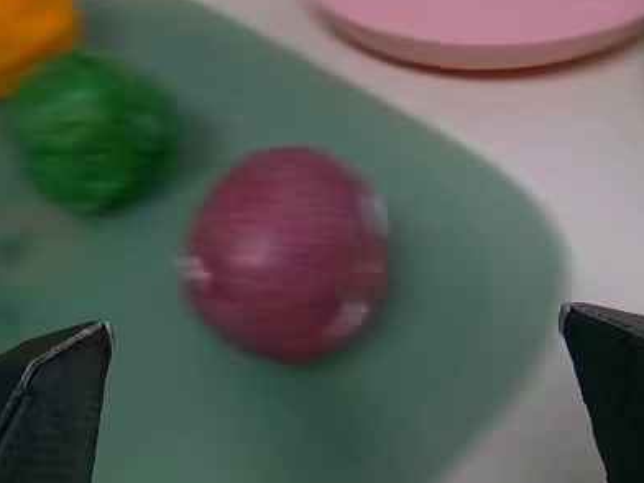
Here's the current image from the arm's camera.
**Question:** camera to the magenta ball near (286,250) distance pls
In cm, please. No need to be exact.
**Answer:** 17 centimeters

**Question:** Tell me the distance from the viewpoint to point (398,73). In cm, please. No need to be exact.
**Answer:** 30 centimeters

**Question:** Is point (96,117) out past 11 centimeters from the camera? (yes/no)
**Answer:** yes

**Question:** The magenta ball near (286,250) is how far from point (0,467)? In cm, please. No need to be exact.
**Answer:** 12 centimeters

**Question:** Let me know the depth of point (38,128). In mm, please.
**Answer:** 215 millimeters

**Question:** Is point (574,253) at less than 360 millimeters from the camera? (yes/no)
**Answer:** yes

